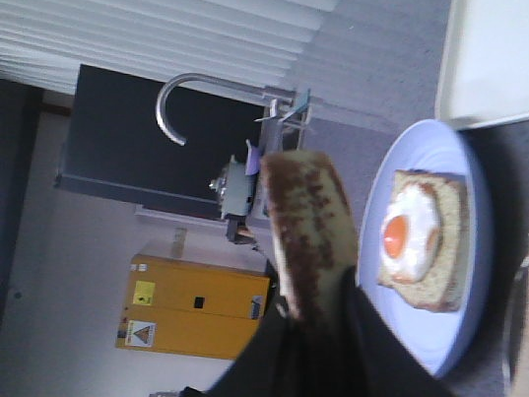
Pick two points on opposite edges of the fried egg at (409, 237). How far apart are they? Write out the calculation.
Actual size: about 8.0 cm
Edge pixels: (408, 282), (412, 185)
Apparent size = sqrt((412 - 408)^2 + (282 - 185)^2) = 97 px
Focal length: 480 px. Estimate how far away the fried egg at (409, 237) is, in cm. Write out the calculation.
Depth = focal length * actual size / apparent size = 480 * 8.0 / 97 = 39.6 cm
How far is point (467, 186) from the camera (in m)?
0.35
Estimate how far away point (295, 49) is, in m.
1.43
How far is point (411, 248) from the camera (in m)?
0.38
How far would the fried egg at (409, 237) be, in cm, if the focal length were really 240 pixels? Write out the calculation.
Depth = focal length * actual size / apparent size = 240 * 8.0 / 97 = 19.8 cm
